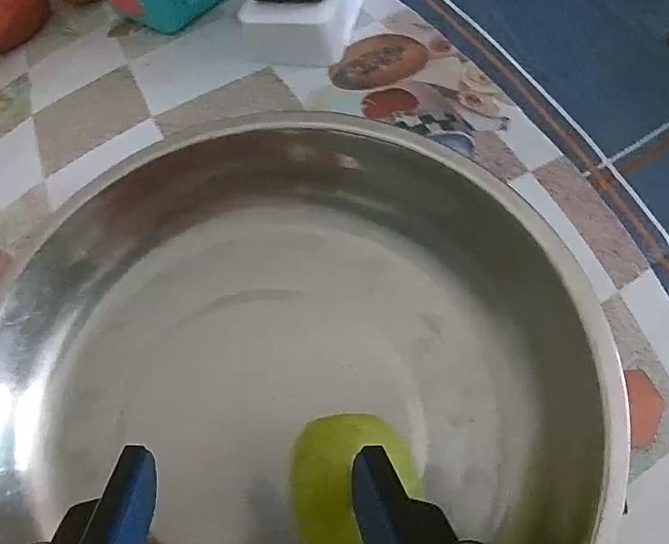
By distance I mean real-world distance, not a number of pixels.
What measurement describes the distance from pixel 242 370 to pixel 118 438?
0.06m

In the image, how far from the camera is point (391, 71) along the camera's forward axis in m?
0.24

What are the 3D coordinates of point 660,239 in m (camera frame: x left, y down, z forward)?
(-0.138, -0.017, 0.184)

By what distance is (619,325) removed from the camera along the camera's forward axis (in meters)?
0.17

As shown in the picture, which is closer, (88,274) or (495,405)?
(495,405)

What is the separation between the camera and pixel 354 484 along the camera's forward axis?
4.44 inches

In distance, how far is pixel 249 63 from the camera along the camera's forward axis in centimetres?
25.1

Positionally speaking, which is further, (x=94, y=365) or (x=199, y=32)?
(x=199, y=32)

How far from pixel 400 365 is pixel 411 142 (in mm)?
78

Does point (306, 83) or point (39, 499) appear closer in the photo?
point (39, 499)

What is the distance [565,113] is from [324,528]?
0.664 ft

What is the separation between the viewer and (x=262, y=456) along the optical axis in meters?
0.17

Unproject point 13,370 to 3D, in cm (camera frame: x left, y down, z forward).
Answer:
(12.6, 3.7, 17.0)

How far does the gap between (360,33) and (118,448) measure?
23.0 centimetres

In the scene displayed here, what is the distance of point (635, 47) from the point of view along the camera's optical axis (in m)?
0.23

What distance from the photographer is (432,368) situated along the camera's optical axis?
0.568ft

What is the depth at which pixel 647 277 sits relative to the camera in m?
0.18
